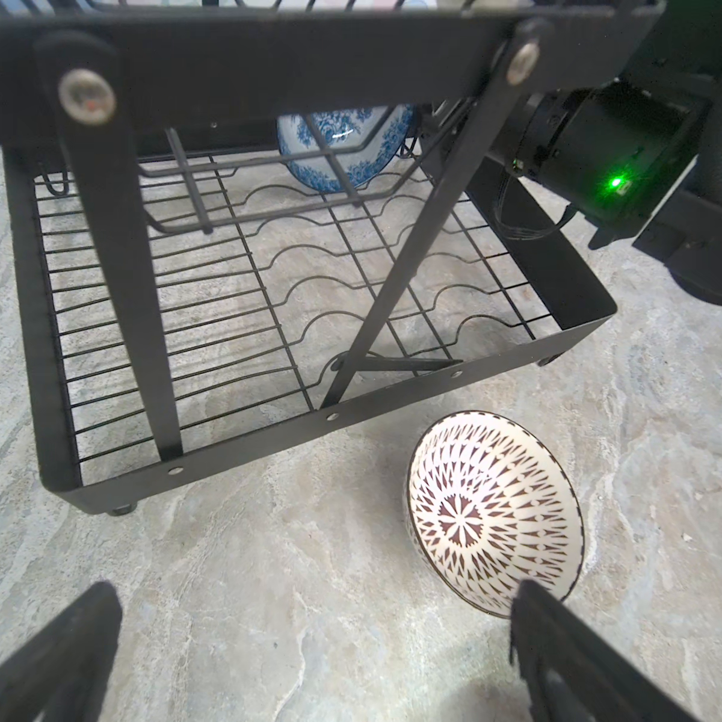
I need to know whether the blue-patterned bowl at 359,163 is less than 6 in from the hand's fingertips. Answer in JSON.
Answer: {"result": false}
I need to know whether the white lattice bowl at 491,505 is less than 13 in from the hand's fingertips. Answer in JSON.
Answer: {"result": true}
